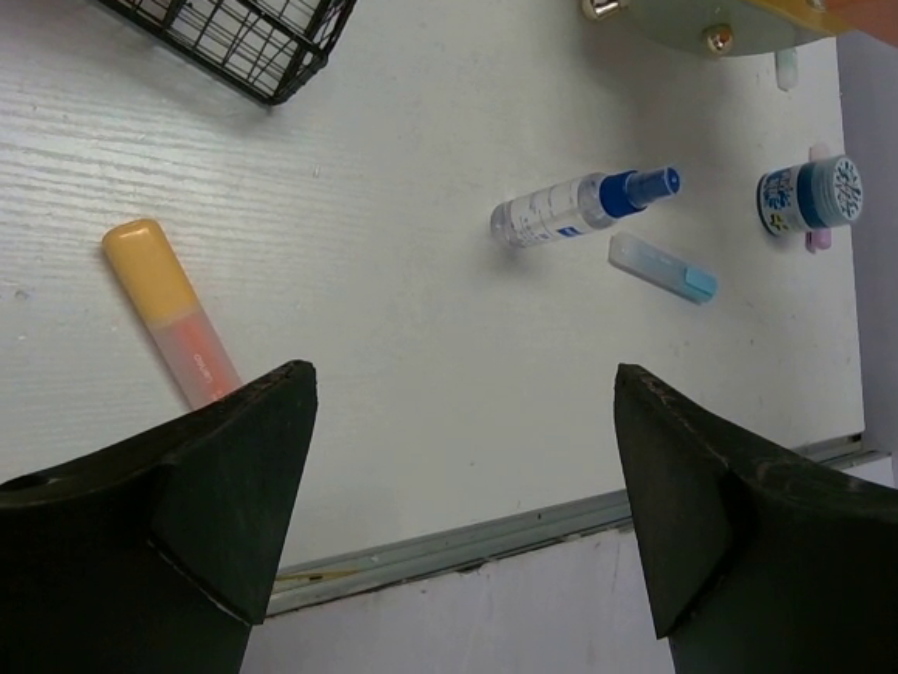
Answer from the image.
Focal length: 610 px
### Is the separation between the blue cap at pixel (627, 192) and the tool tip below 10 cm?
No.

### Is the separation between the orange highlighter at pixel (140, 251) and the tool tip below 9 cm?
No.

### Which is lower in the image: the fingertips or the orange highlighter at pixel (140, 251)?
The fingertips.

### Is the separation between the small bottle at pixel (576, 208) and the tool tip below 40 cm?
Yes.

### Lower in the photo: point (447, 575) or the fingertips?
Point (447, 575).

